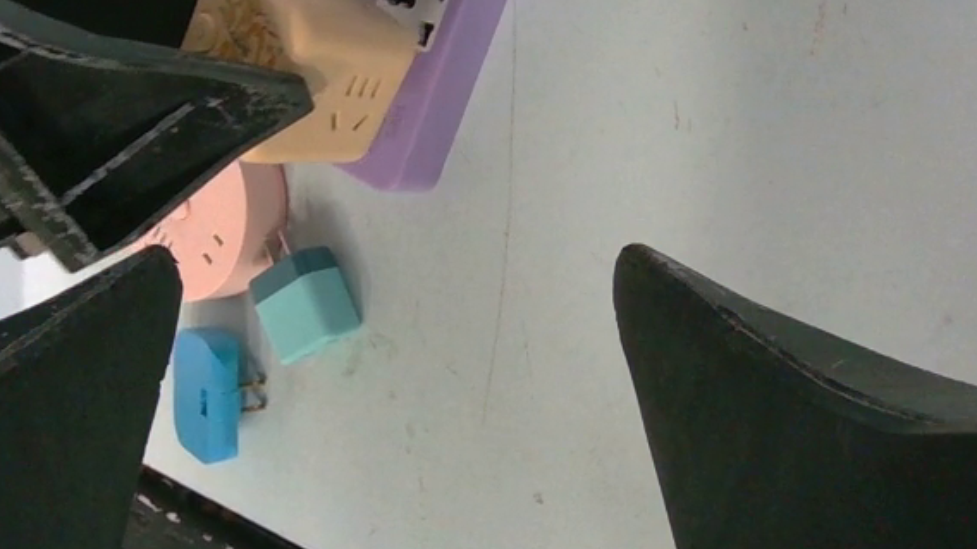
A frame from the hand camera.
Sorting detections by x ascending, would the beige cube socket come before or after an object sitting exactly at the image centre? before
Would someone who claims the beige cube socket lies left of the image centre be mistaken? no
